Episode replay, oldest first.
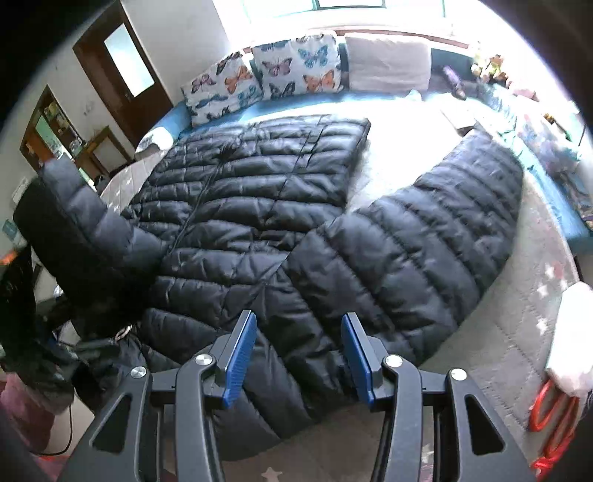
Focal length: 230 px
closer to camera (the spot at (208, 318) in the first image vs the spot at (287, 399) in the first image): the spot at (287, 399) in the first image
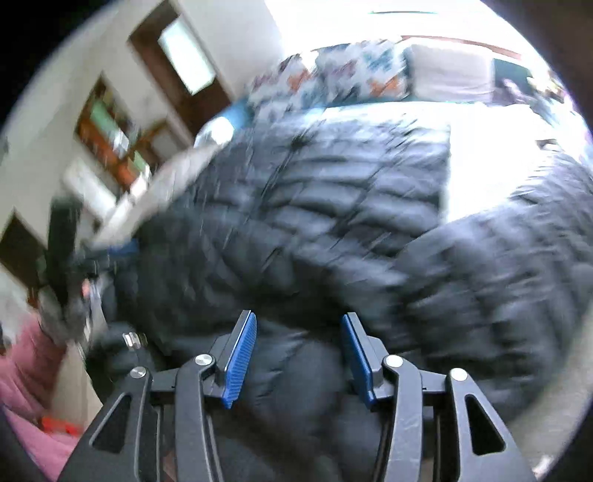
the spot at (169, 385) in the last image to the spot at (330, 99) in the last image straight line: 145.2cm
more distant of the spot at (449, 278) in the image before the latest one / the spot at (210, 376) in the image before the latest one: the spot at (449, 278) in the image before the latest one
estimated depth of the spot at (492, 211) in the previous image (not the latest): 15.7cm
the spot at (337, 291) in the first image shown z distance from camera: 16.1cm
